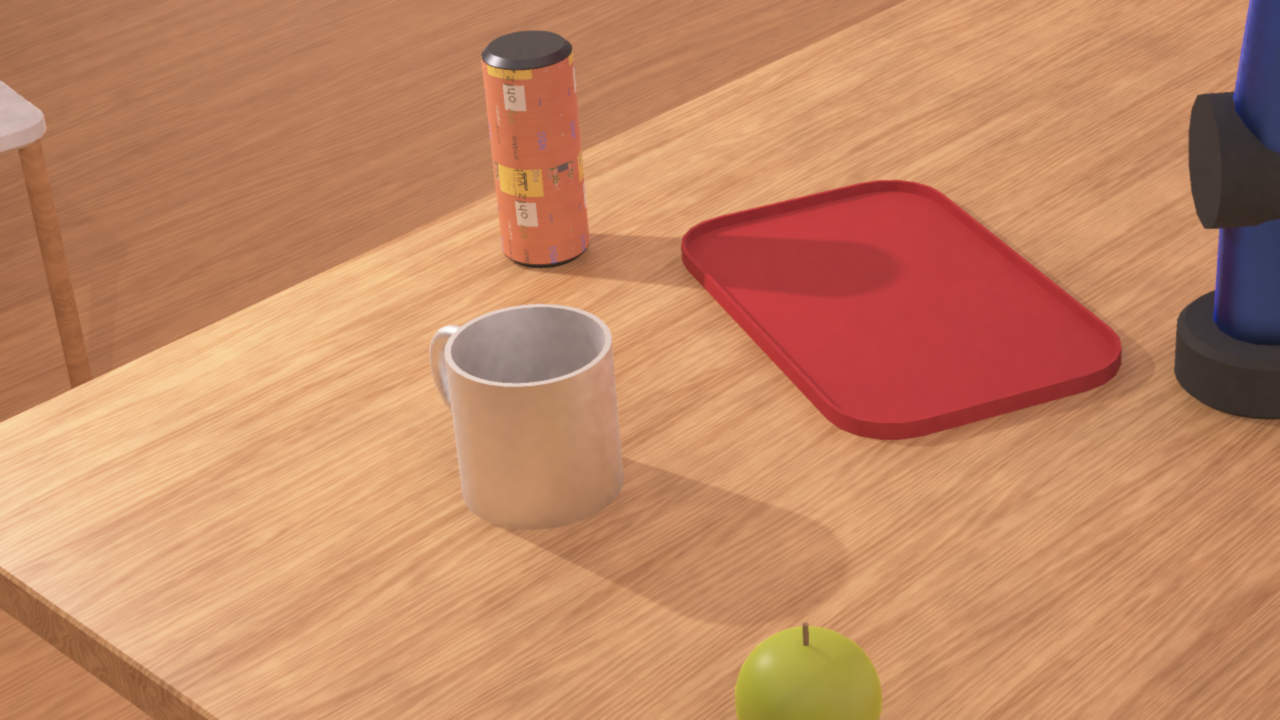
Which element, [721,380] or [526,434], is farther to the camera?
[721,380]

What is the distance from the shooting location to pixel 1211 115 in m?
1.10

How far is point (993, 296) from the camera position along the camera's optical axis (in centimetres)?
127.3

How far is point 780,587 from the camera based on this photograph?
3.438 feet

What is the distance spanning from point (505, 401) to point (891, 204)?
0.40 meters

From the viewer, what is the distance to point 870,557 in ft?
3.49

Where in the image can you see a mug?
(533, 427)

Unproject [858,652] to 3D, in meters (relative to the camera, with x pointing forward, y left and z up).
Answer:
(0.921, -0.089, -0.120)

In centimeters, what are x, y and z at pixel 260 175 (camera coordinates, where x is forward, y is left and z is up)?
(361.1, 60.9, 29.6)

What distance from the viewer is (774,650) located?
91.7 centimetres

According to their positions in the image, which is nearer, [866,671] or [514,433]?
[866,671]

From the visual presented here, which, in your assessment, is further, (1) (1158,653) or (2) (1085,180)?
(2) (1085,180)

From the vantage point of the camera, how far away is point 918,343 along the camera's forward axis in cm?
123.2

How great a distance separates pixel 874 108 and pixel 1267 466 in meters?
0.49

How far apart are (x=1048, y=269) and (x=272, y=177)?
2453 millimetres

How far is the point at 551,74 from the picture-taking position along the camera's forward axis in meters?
1.29

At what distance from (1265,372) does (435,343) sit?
419mm

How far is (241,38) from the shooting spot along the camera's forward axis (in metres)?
4.15
